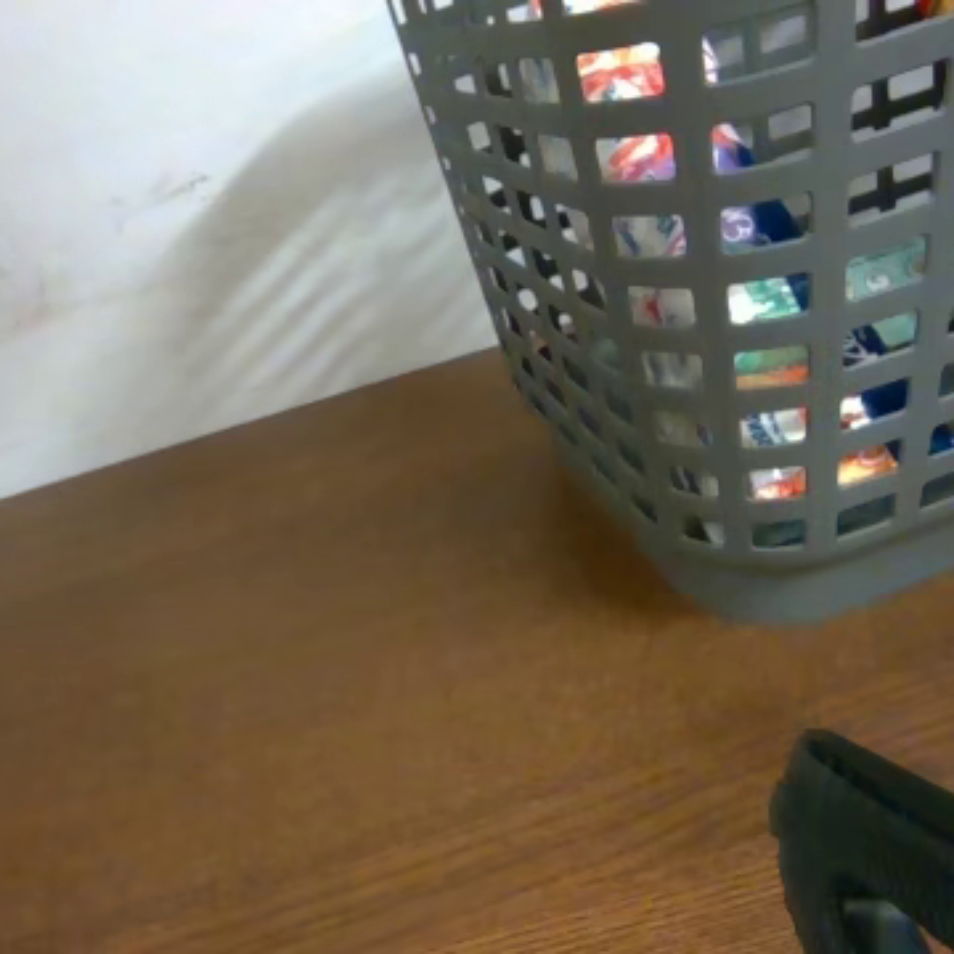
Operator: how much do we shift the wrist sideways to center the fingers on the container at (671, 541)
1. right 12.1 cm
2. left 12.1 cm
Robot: 1.
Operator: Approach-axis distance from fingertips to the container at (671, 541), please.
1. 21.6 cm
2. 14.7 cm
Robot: 1.
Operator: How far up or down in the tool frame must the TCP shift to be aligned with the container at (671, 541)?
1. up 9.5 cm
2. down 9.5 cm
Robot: 2.
